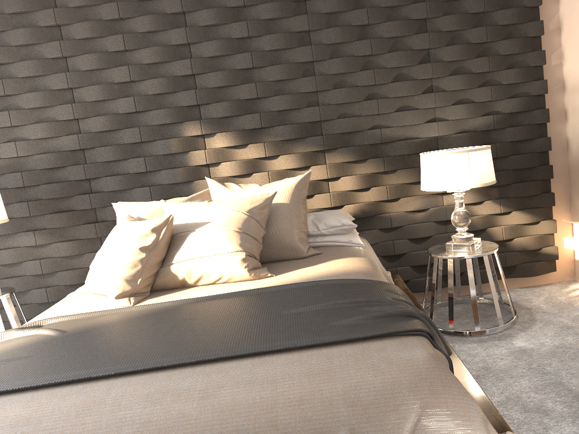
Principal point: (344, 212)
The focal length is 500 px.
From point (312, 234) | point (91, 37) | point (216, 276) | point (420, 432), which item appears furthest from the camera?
point (91, 37)

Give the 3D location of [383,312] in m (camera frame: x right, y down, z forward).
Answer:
(0.14, 0.35, 1.75)

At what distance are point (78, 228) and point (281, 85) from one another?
1685mm

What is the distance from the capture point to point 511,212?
3588 millimetres

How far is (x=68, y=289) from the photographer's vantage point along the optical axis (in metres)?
3.42

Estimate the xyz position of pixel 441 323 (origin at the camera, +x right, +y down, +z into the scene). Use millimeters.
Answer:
(632, 723, 3223)

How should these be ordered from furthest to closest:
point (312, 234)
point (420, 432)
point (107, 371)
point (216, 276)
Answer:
point (312, 234), point (216, 276), point (107, 371), point (420, 432)

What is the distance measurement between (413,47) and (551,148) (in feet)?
3.99

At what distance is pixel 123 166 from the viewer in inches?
132

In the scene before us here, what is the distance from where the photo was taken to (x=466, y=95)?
3467 millimetres

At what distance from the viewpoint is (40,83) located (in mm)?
3247

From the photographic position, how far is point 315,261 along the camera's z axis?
2.66 meters

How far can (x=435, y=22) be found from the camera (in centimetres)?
339

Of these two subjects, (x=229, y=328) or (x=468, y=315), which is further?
(x=468, y=315)

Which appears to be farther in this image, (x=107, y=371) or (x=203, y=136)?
(x=203, y=136)

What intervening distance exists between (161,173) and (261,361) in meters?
2.19

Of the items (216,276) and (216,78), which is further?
(216,78)

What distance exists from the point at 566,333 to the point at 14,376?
2651mm

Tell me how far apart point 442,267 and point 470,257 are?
625mm

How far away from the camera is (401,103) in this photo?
3439 millimetres

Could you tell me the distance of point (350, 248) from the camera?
2.96 meters

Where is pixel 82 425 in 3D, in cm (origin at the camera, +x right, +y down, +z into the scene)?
(-72, 59, 137)

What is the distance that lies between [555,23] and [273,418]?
131 inches
